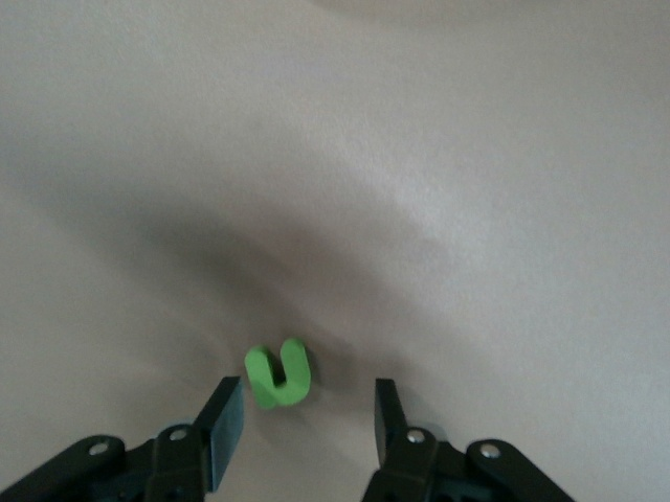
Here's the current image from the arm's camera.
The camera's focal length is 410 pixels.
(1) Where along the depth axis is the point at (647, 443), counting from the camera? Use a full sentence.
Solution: In this image, the depth of the point at (647, 443) is roughly 16.9 cm.
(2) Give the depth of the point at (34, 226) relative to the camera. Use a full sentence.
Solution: The estimated depth of the point at (34, 226) from the camera is 16.5 cm.
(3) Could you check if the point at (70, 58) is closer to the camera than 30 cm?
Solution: yes
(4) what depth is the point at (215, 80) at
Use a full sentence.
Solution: The point at (215, 80) is at a depth of 15.9 cm.
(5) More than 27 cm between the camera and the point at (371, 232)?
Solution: no
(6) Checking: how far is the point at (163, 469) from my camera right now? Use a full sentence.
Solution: The camera sees the point at (163, 469) at a depth of 10.1 cm.
